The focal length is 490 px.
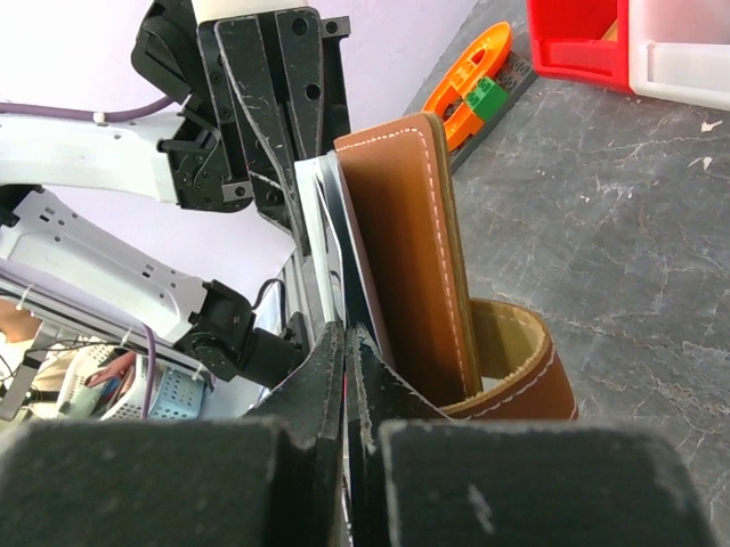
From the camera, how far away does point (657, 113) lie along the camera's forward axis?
312mm

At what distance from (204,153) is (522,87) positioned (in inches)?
11.65

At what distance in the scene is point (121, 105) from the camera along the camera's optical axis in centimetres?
72.0

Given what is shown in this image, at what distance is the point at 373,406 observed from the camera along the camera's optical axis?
0.083 metres

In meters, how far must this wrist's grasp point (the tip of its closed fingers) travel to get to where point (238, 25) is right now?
0.173

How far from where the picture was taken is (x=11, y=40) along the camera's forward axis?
2.159ft

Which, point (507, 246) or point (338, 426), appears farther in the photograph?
point (507, 246)

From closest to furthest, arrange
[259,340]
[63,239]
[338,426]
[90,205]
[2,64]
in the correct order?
[338,426] < [63,239] < [259,340] < [2,64] < [90,205]

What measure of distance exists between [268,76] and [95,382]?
2.896 ft

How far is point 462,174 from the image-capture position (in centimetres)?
49.1

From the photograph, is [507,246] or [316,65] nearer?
[316,65]

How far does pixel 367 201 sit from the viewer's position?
154 mm

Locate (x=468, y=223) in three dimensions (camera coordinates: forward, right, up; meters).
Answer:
(0.438, 0.091, 0.044)

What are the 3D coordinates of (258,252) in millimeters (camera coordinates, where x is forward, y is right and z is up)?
(875, -190, 38)

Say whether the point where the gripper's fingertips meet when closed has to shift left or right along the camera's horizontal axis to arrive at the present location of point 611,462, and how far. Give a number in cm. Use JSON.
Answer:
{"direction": "right", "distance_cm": 2.2}

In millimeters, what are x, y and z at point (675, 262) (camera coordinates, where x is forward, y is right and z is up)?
(255, 159, 6)

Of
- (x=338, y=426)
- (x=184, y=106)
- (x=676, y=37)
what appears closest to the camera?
(x=338, y=426)

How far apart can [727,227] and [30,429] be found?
0.289 m

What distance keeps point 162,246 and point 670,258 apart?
765 millimetres

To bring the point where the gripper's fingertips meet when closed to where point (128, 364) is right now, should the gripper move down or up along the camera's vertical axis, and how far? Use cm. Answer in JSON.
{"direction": "down", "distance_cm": 15.4}

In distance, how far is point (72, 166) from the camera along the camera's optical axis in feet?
1.271

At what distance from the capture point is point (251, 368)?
0.568 meters

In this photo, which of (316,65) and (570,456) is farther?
(316,65)

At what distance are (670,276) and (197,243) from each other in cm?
74.0

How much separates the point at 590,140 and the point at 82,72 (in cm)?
68.6

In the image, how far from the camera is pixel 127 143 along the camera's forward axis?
374 millimetres

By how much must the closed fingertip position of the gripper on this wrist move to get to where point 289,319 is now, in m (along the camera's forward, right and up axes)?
(0.566, -0.105, -0.050)
